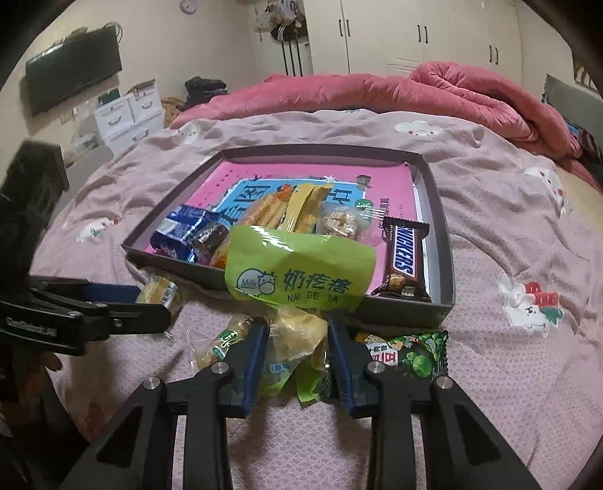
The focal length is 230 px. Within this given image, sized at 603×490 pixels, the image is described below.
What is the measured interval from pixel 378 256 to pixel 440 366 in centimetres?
10.0

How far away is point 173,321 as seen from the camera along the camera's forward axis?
0.535 feet

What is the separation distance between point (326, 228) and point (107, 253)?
266 millimetres

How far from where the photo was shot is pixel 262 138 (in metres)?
0.379

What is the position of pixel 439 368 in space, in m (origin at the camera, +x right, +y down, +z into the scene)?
(0.075, 0.056, 0.098)

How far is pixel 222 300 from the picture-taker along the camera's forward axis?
172 mm

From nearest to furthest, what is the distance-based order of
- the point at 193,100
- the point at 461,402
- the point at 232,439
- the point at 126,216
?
1. the point at 461,402
2. the point at 232,439
3. the point at 126,216
4. the point at 193,100

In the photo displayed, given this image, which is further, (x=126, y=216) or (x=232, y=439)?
(x=126, y=216)

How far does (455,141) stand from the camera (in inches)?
12.07

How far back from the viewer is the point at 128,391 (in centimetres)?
12.0

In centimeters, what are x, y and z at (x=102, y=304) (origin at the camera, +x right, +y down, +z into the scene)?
(-10.9, 2.3, 9.3)

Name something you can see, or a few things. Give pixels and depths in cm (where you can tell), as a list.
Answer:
- green header card (300, 273): 11.2 cm
- dark shallow cardboard tray (445, 241): 14.8 cm
- pale pink printed bedspread (509, 234)
- green pea snack packet (411, 352): 10.6 cm

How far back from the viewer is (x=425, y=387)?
2.57 inches

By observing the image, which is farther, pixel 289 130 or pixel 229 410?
pixel 289 130

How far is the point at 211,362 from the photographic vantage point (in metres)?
0.120

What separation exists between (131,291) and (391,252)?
22.7 centimetres

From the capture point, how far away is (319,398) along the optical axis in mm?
116

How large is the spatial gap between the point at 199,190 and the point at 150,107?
4.966ft
